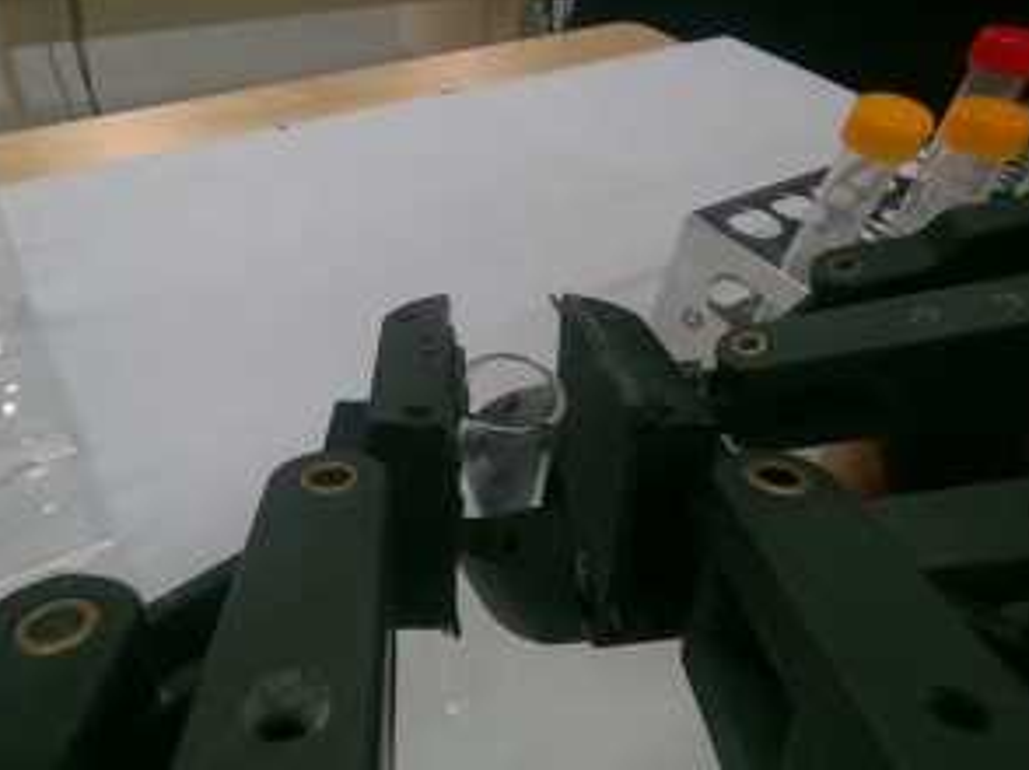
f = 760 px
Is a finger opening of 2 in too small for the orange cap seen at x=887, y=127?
no
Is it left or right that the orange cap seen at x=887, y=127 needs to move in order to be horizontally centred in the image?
left
